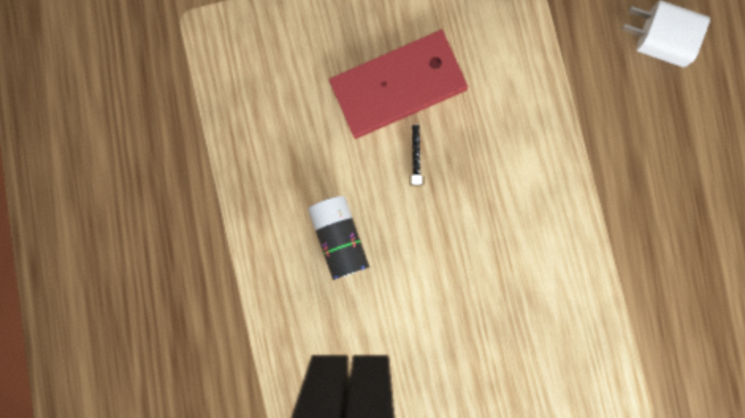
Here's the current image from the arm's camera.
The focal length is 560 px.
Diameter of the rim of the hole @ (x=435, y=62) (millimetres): 8
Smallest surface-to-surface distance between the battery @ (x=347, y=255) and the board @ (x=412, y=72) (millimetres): 41
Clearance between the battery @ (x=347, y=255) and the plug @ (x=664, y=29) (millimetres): 216
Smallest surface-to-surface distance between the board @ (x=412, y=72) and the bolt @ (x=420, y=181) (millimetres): 8
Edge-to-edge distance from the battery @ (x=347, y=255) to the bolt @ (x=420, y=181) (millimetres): 43
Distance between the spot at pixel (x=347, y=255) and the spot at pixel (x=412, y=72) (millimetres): 130
